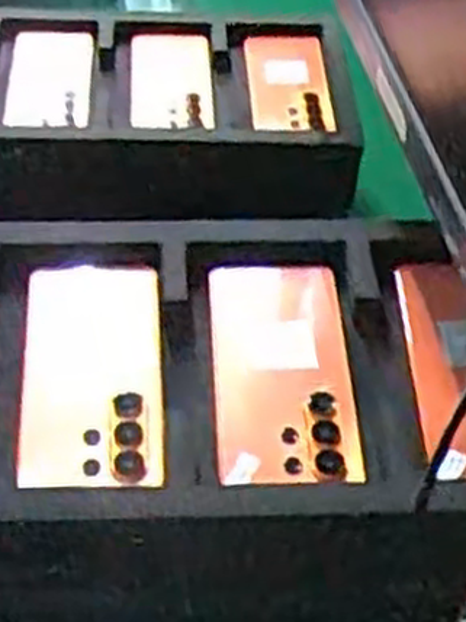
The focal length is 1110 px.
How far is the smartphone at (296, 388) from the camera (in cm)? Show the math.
Edges: (281, 266), (292, 483)
True span across the line of sight ~ 12.7 cm
Apparent span = sqrt((292 - 281)**2 + (483 - 266)**2) = 217 px
Distance = focal length * true span / apparent span = 1110 * 12.7 / 217 = 65.0 cm
